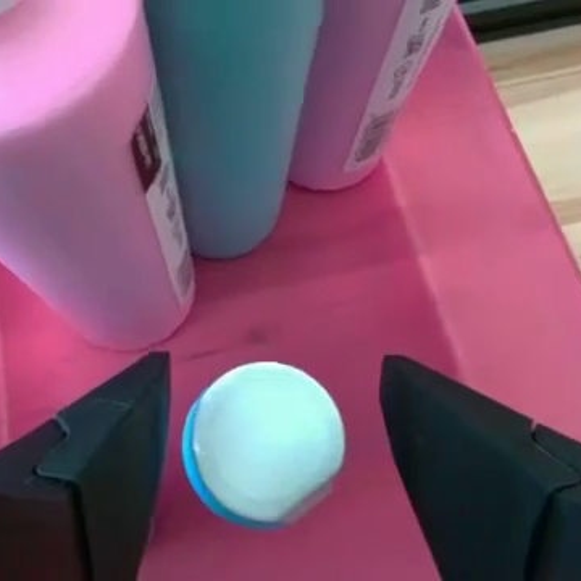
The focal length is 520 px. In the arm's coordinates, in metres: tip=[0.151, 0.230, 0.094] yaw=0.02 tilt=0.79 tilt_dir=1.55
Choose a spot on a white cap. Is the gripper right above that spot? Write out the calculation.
White cap: at (263, 439)
Where the gripper would land: (277, 385)
Gap right in the picture ≈ -0.005 m
Gap up in the picture ≈ -0.015 m
Picture right, in the arm's axes = (cos(yaw), sin(yaw)) = (cos(0.02), sin(0.02)) = (1.000, 0.020)
Picture up, in the arm's axes = (-sin(yaw), cos(yaw)) = (-0.020, 1.000)
Move = gap right × picture right + gap up × picture up = -0.005 × (1.000, 0.020) + (-0.015) × (-0.020, 1.000) = (-0.005, -0.015) m
Target = tip + move = (0.151, 0.230) + (-0.005, -0.015) = (0.146, 0.215) m
Distance to move = √((-0.005)² + (-0.015)²) = 0.016 m
Lined up (within 0.02 m)? 0.016 < 0.02, so yes
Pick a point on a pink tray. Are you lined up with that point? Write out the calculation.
Pink tray: at (468, 242)
Where the gripper would land: (277, 385)
Gap right in the picture ≈ 0.075 m
Gap up in the picture ≈ 0.064 m
Picture right, in the arm's axes = (cos(yaw), sin(yaw)) = (cos(0.02), sin(0.02)) = (1.000, 0.020)
Picture up, in the arm's axes = (-sin(yaw), cos(yaw)) = (-0.020, 1.000)
Move = gap right × picture right + gap up × picture up = 0.075 × (1.000, 0.020) + 0.064 × (-0.020, 1.000) = (0.074, 0.066) m
Target = tip + move = (0.151, 0.230) + (0.074, 0.066) = (0.225, 0.296) m
Distance to move = √(0.074² + 0.066²) = 0.099 m
Lined up (within 0.02 m)? 0.099 ≥ 0.02, so no
